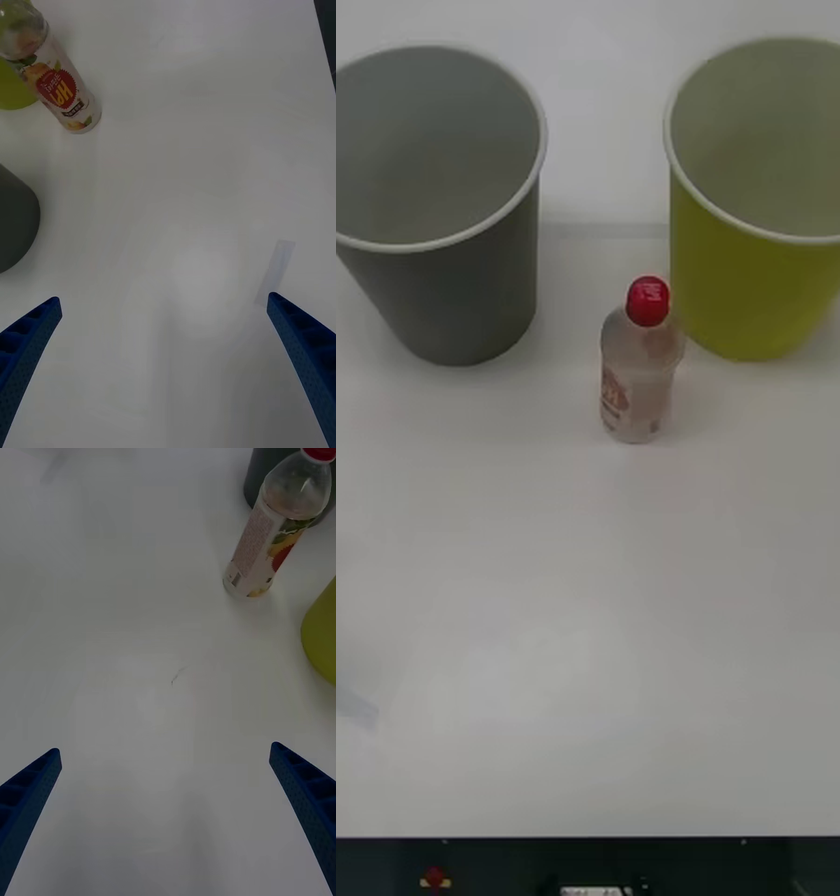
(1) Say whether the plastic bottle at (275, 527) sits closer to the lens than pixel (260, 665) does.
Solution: yes
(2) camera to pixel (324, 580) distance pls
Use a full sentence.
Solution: The camera is separated from pixel (324, 580) by 44.6 cm.
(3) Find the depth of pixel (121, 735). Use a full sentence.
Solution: From the viewpoint of this photo, pixel (121, 735) is 31.6 cm away.
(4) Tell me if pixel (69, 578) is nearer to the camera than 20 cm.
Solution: no
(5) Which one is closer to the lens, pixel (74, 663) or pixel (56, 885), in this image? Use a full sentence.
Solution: Of pixel (74, 663) and pixel (56, 885), the camera is closer to pixel (56, 885).
